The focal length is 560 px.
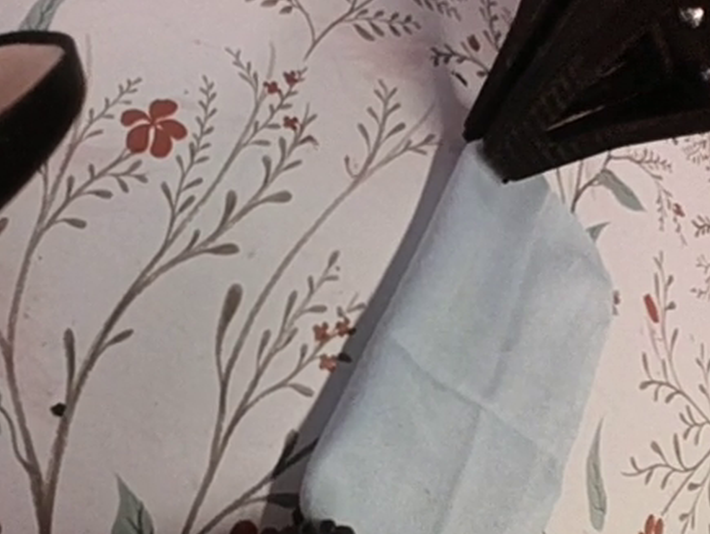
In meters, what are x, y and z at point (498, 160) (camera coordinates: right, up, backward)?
(0.037, 0.027, -0.140)

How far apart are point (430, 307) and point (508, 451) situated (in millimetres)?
40

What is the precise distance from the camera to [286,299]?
0.111m

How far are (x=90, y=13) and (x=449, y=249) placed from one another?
0.333 ft

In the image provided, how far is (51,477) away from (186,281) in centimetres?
4.4

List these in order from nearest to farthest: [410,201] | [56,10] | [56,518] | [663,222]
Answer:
[56,518] < [56,10] < [410,201] < [663,222]

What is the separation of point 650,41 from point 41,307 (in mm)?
158

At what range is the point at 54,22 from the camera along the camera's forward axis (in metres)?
0.102

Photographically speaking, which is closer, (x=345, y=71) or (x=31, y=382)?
(x=31, y=382)

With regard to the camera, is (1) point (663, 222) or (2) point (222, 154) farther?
(1) point (663, 222)

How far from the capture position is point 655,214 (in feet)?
0.647

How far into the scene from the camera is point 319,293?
115 mm

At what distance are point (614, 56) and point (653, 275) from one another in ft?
0.329

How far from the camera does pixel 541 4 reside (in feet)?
0.400

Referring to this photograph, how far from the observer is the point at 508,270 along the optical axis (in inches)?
5.59

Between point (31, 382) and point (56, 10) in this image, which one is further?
point (56, 10)

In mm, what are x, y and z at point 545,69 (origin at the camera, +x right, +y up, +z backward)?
(46, 47, -122)

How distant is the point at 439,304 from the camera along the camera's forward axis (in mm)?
128

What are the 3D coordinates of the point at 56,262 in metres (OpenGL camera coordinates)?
(-0.054, 0.001, -0.091)

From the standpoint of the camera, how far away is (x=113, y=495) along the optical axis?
3.31 inches

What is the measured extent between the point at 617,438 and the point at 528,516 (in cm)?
4.6

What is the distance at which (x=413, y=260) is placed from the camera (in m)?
0.129

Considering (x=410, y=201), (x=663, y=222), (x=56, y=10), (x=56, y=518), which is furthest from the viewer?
(x=663, y=222)
